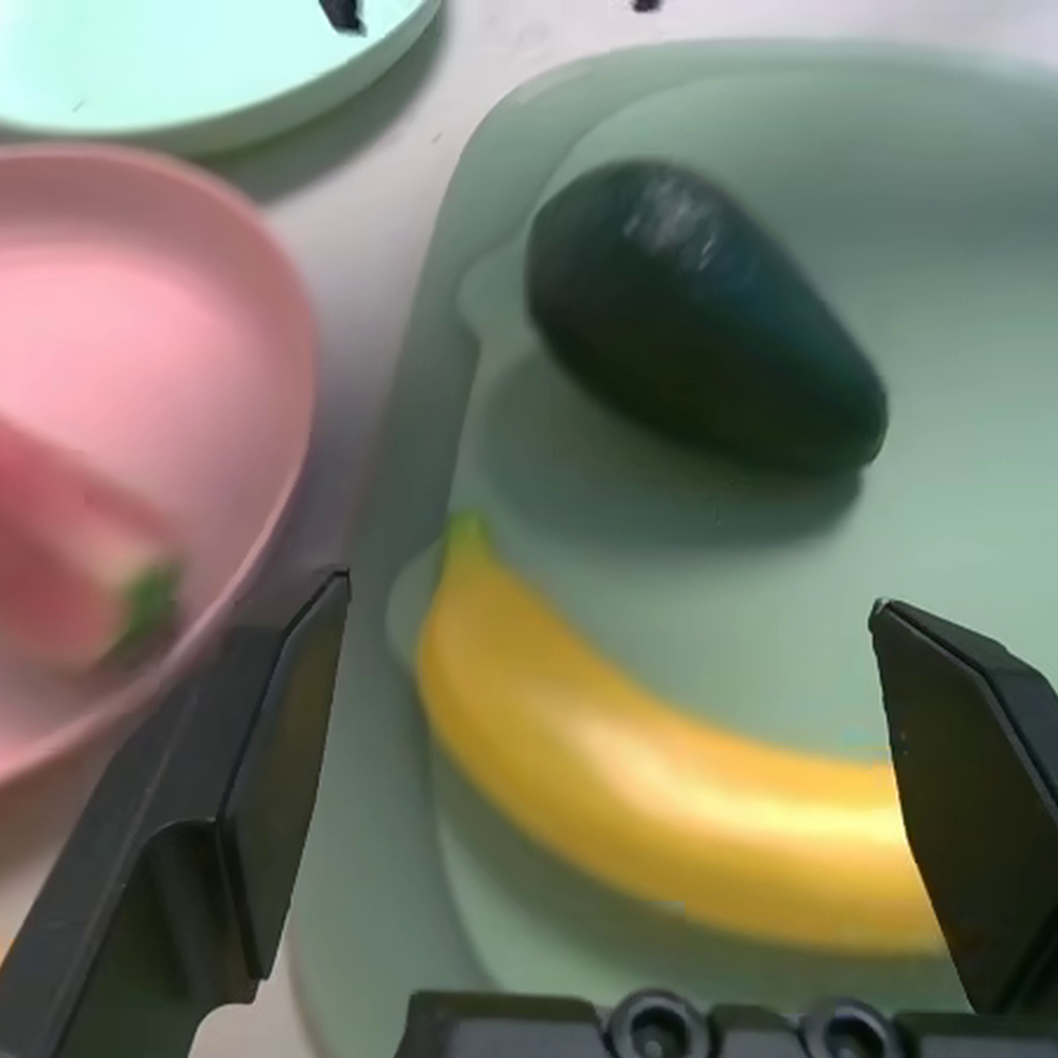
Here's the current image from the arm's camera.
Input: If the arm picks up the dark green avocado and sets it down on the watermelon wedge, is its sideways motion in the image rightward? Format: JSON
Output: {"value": "no"}
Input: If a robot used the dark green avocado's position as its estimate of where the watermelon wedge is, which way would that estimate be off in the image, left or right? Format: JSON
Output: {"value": "right"}
